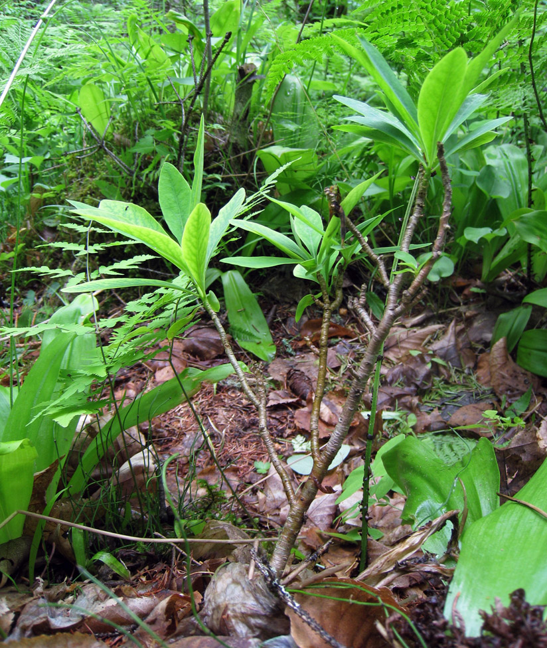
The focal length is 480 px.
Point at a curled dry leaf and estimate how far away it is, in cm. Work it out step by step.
Pixel: (403, 549)
Endpoints: (358, 579), (457, 510)
Size in the image = sqrt((457 - 358)^2 + (579 - 510)^2) = 121 px
True size ≈ 5.9 cm
Distance from the camera = focal length * true size / size in the image = 480 * 5.9 / 121 = 23.4 cm
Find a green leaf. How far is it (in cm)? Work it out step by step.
Pixel: (122, 285)
Endpoints: (62, 289), (191, 291)
Size in the image = sqrt((191 - 62)^2 + (291 - 289)^2) = 129 px
True size ≈ 6.1 cm
Distance from the camera = focal length * true size / size in the image = 480 * 6.1 / 129 = 22.7 cm
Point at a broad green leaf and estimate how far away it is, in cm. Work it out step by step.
Pixel: (144, 413)
Endpoints: (68, 484), (230, 364)
Size in the image = sqrt((230 - 68)^2 + (484 - 364)^2) = 202 px
True size ≈ 12.8 cm
Distance from the camera = focal length * true size / size in the image = 480 * 12.8 / 202 = 30.4 cm
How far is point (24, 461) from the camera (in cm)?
25.0
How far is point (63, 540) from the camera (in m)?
0.279
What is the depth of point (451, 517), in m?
0.248
